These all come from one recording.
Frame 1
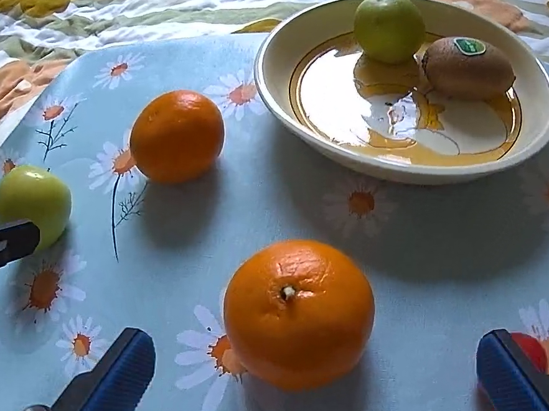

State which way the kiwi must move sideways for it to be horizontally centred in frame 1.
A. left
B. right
A

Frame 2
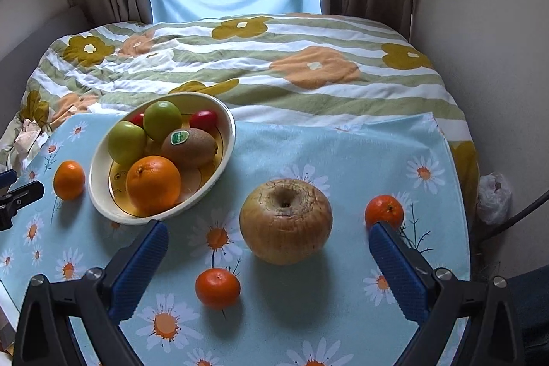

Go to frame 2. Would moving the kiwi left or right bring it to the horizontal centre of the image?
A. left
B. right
B

